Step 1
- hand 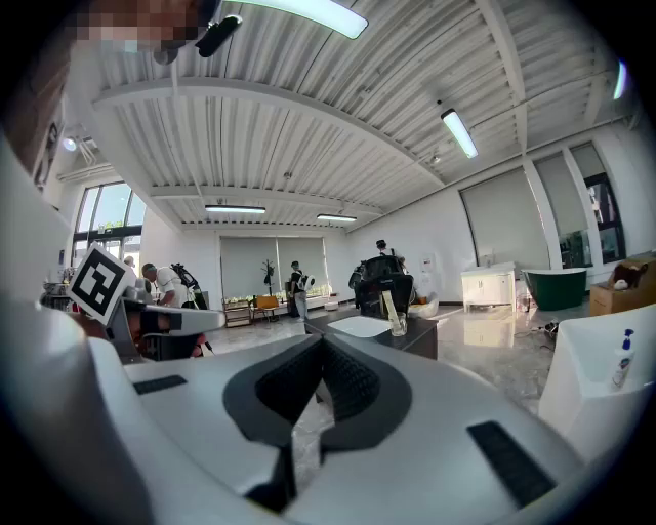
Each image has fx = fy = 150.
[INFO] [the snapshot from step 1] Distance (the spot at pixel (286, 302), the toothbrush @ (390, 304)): 4.24 meters
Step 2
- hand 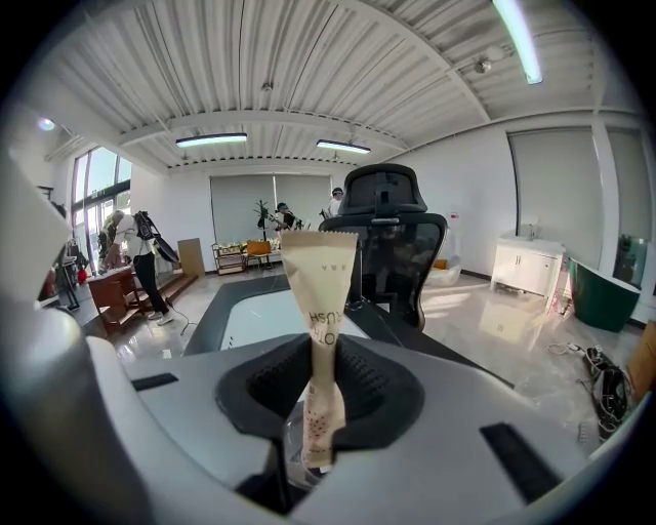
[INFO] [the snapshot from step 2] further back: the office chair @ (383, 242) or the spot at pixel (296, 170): The spot at pixel (296, 170)
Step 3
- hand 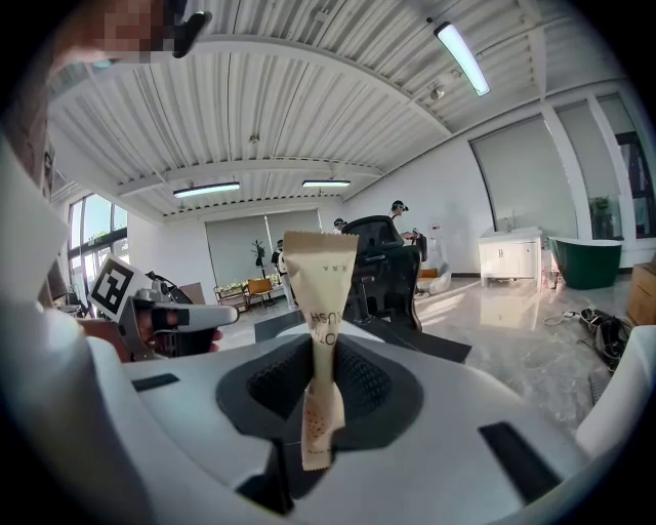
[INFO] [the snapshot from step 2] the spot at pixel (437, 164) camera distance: 2.50 meters
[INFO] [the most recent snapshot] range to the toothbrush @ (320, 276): 0.09 meters
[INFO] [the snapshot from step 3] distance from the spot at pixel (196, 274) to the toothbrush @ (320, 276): 4.81 meters
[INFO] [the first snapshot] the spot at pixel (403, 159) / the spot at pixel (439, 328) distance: 2.77 meters
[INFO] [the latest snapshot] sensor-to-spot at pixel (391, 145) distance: 2.58 meters
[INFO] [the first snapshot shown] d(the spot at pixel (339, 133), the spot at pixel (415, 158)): 1.38 meters
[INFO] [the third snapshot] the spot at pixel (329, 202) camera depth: 4.95 meters
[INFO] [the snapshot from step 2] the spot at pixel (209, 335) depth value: 0.30 meters
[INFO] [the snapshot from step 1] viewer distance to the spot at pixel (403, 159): 2.04 meters
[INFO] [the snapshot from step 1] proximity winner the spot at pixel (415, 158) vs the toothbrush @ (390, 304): The toothbrush @ (390, 304)
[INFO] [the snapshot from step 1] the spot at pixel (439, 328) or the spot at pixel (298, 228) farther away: The spot at pixel (298, 228)
